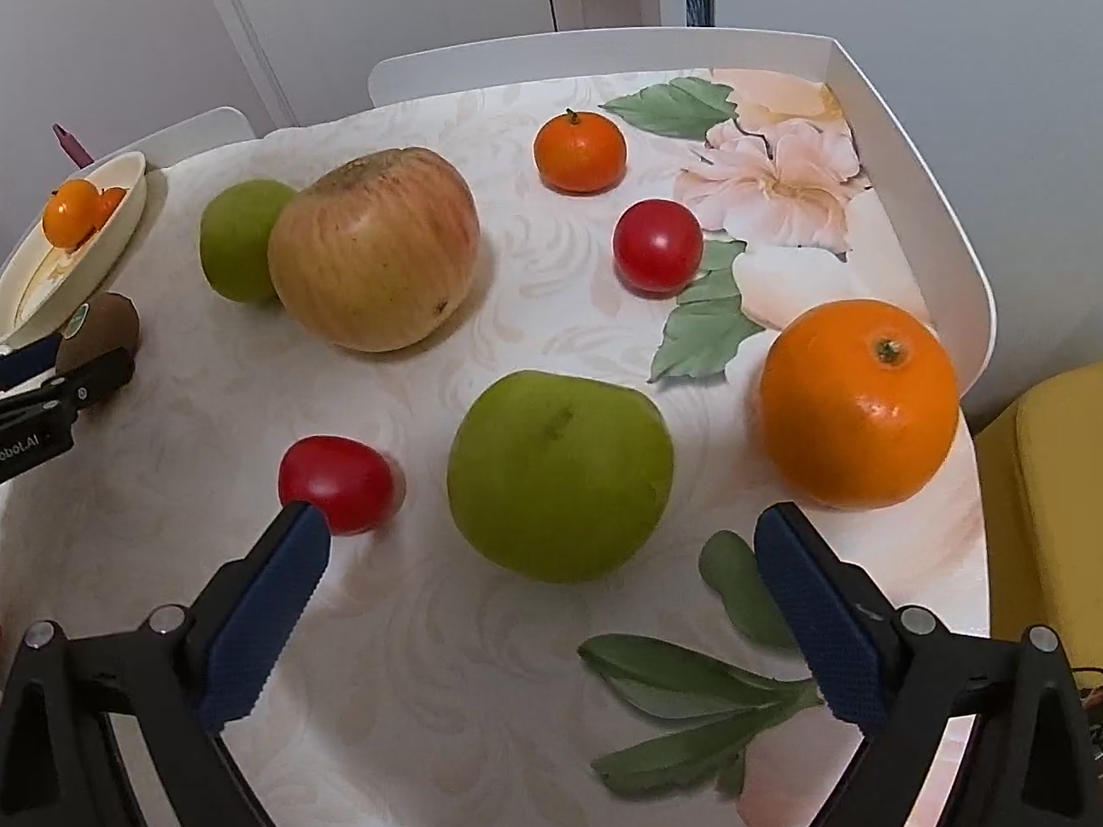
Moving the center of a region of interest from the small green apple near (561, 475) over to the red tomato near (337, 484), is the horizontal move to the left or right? Left.
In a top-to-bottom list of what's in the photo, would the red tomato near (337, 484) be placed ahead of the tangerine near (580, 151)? No.
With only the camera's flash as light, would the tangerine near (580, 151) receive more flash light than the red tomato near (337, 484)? No.
